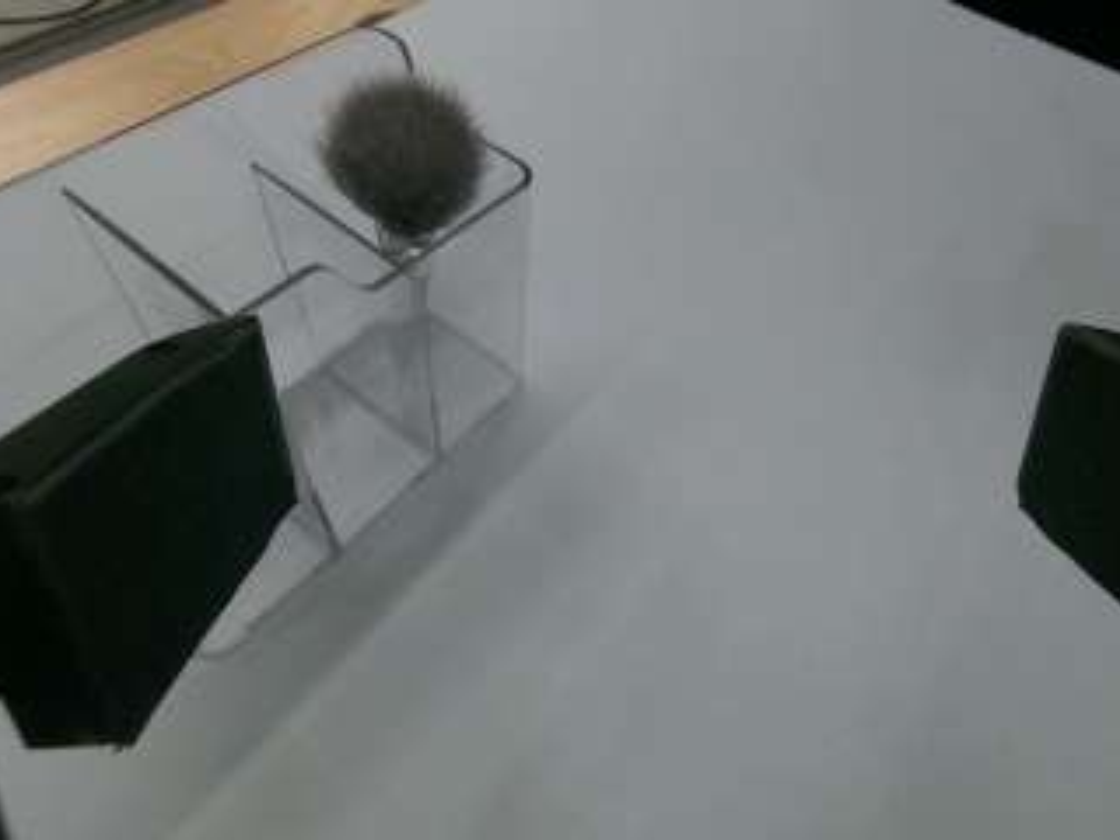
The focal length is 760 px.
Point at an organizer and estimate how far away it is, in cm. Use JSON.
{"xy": [201, 232], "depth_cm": 18.8}
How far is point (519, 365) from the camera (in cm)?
24.8
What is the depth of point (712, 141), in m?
0.35
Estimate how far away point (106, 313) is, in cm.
18.1
